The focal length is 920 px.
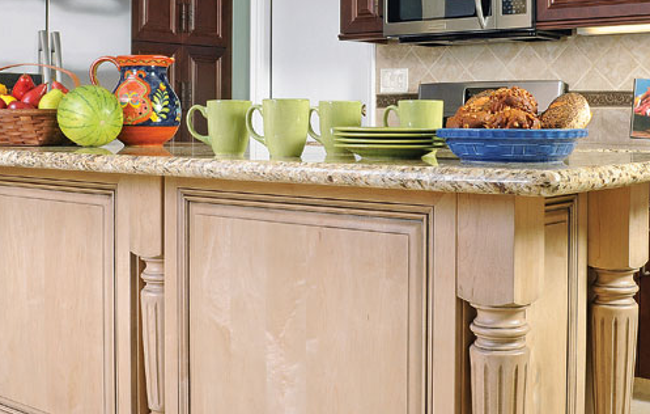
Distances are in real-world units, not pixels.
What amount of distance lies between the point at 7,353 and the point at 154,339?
2.17 ft

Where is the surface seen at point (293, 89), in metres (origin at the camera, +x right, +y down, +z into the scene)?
(-0.19, -0.70, 5.44)

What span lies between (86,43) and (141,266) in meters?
2.79

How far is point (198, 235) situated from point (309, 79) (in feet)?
11.0

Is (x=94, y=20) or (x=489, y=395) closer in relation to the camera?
(x=489, y=395)

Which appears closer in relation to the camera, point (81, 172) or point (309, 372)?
point (309, 372)

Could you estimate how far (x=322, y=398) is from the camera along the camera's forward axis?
1.88 m

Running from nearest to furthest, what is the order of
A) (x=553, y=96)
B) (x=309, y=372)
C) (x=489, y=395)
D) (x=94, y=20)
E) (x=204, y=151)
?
(x=489, y=395) → (x=309, y=372) → (x=204, y=151) → (x=553, y=96) → (x=94, y=20)

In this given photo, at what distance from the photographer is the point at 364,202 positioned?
177 centimetres

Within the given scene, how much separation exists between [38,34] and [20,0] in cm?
18

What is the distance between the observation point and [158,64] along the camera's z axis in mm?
2475

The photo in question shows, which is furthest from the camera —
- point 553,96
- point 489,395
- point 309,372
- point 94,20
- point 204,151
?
point 94,20

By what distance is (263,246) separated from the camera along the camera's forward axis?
1960 millimetres

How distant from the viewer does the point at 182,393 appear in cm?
214

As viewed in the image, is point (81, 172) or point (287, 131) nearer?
point (287, 131)

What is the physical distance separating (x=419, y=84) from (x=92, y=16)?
1.72 meters

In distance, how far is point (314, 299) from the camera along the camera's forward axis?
6.16ft

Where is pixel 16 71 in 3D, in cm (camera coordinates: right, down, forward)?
(-147, -65, 444)

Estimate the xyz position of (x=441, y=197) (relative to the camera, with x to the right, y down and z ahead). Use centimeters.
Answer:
(21, -2, 165)

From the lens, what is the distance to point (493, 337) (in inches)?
63.2

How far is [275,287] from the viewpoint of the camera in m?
1.95

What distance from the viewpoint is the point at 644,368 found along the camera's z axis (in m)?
3.26

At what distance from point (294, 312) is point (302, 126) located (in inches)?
15.4
